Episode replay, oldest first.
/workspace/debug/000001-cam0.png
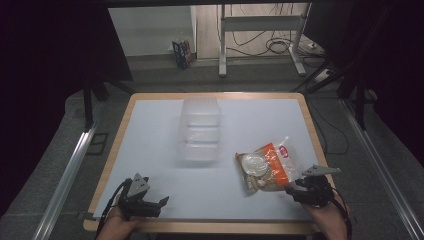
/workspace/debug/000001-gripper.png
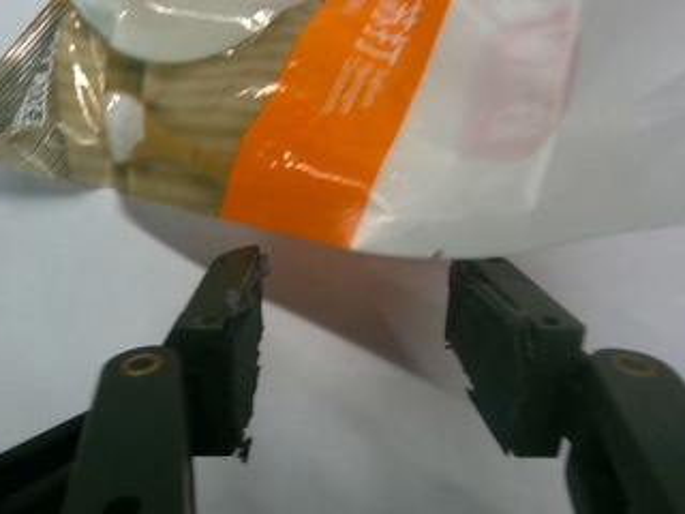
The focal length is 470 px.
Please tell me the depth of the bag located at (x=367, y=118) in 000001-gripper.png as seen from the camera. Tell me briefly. From the lens, the bag located at (x=367, y=118) in 000001-gripper.png is about 0.115 metres away.
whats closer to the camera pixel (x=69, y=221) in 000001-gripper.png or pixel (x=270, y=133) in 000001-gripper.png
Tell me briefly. Out of pixel (x=69, y=221) in 000001-gripper.png and pixel (x=270, y=133) in 000001-gripper.png, closest to the camera is pixel (x=270, y=133) in 000001-gripper.png.
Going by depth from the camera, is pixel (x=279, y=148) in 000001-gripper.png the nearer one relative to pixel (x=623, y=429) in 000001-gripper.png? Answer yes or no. no
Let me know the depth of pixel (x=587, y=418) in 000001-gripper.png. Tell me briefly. In camera coordinates, pixel (x=587, y=418) in 000001-gripper.png has a depth of 0.067 metres.
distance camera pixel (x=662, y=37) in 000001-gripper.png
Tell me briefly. The z-distance from the camera to pixel (x=662, y=37) in 000001-gripper.png is 0.176 metres.
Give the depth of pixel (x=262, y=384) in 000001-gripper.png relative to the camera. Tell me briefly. The camera sees pixel (x=262, y=384) in 000001-gripper.png at a depth of 0.132 metres.
